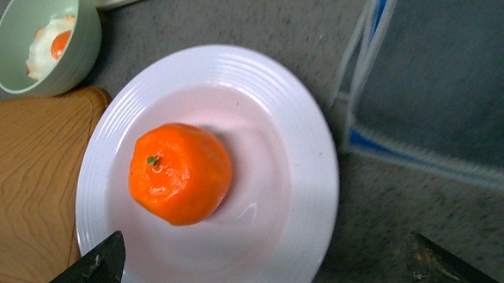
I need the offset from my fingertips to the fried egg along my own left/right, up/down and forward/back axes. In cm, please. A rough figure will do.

left: 21 centimeters, up: 0 centimeters, forward: 32 centimeters

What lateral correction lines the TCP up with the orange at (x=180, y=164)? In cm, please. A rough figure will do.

left: 4 centimeters

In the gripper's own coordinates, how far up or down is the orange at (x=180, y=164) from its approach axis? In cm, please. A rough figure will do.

down: 4 centimeters

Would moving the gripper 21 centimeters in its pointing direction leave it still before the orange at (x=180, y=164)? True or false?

false

